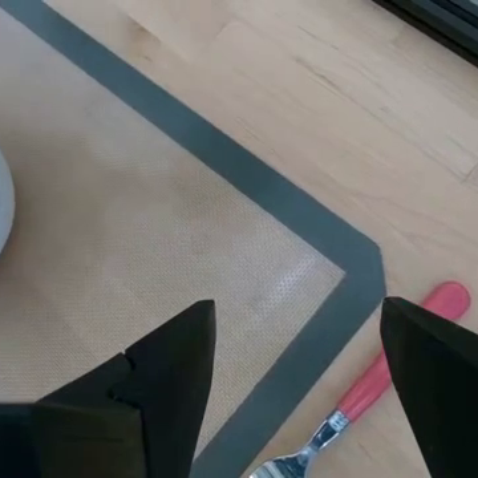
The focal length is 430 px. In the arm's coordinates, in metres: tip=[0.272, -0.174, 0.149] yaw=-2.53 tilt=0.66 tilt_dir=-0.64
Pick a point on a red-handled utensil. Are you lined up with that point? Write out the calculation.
Red-handled utensil: pixel (446, 303)
Where the gripper would land if it went straight down: (333, 338)
Error right in the picture ≈ 0.063 m
Error up in the picture ≈ 0.019 m
Picture right, in the arm's axes = (cos(yaw), sin(yaw)) = (cos(-2.53), sin(-2.53)) = (-0.819, -0.574)
Picture up, in the arm's axes = (-sin(yaw), cos(yaw)) = (0.574, -0.819)
Move = error right × picture right + error up × picture up = 0.063 × (-0.819, -0.574) + 0.019 × (0.574, -0.819) = (-0.041, -0.052) m
Goal = tip + move = (0.272, -0.174) + (-0.041, -0.052) = (0.231, -0.226) m
Length of the move = √((-0.041)² + (-0.052)²) = 0.066 m
Lined up (within 0.02 m)? 0.066 ≥ 0.02, so no
